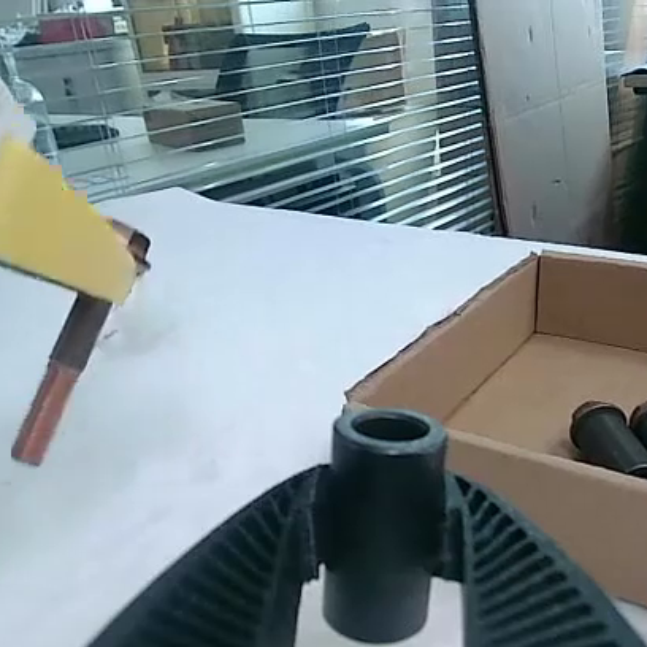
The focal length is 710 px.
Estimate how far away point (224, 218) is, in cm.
58.1
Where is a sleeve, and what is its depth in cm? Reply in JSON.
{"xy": [387, 532], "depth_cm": 11.7}
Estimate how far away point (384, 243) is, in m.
0.49
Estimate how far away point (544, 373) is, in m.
0.31
